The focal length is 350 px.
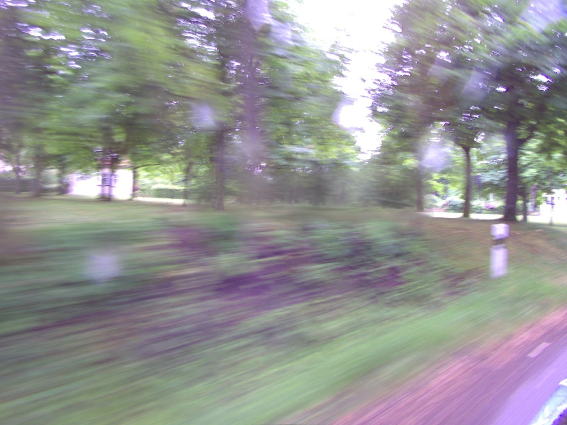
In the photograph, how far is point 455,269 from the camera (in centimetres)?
720

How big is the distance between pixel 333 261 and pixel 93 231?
399 centimetres

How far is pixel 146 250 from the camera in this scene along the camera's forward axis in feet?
16.3

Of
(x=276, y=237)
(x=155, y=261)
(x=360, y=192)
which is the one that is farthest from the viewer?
(x=360, y=192)

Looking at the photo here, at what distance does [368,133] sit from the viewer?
296 inches

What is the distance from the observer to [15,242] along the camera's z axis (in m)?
3.77

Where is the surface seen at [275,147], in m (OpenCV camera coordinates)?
(-0.66, -5.60, 31.23)

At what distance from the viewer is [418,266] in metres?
7.13

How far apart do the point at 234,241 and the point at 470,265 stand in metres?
5.13

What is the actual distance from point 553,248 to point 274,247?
8.23 metres

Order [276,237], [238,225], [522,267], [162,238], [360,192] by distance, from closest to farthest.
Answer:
[162,238]
[238,225]
[276,237]
[522,267]
[360,192]

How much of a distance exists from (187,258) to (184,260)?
0.06m

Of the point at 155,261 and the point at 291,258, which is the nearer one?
the point at 155,261

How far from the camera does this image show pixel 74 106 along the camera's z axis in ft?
18.7

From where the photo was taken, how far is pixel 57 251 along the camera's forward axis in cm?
426

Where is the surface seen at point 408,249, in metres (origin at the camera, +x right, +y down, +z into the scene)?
(2.68, 0.77, 7.50)

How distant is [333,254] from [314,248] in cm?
37

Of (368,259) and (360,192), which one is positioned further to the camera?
(360,192)

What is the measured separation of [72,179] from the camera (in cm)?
4858

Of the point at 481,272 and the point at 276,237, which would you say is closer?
the point at 276,237

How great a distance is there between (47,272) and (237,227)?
2.51m

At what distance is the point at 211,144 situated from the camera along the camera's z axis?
15.6 feet

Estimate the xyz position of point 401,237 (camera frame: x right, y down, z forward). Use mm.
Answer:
(2747, 569, 8134)
